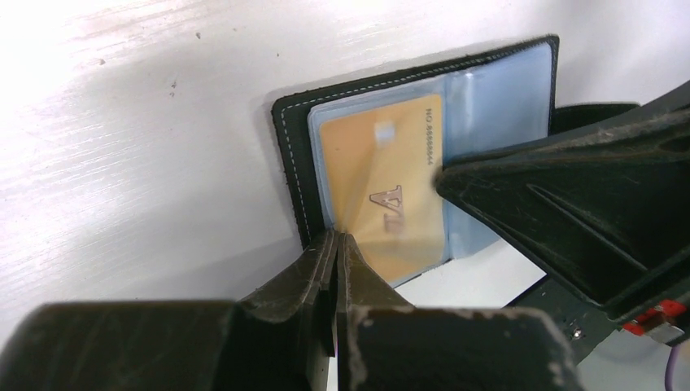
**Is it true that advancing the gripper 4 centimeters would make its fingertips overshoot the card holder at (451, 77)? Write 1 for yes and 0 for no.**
0

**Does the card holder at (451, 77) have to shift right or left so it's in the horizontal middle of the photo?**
left

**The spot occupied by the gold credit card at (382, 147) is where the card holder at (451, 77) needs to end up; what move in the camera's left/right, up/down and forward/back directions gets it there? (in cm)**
3.1 to the left, then 3.2 down, then 0.9 back

